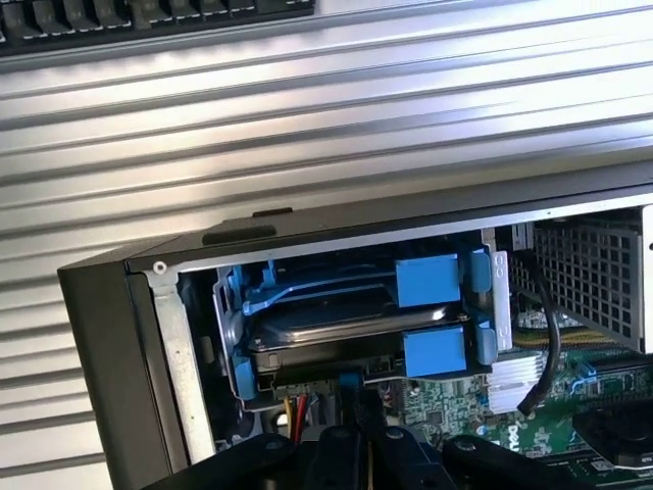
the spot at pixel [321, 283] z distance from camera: 19.2 centimeters.
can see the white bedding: No.
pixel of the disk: [327, 332]
